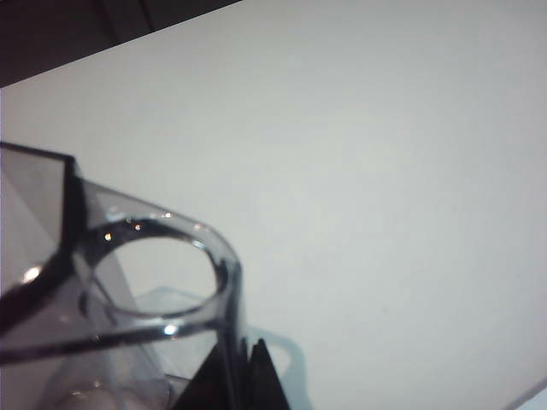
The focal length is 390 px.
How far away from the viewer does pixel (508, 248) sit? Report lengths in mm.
172 mm

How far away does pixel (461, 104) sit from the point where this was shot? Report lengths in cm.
26.6 cm

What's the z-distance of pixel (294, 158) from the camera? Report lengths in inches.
10.2 in

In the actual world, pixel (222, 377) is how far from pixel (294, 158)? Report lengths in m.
0.190 m

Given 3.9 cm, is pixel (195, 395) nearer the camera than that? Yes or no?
no

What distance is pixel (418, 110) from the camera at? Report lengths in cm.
27.2 cm

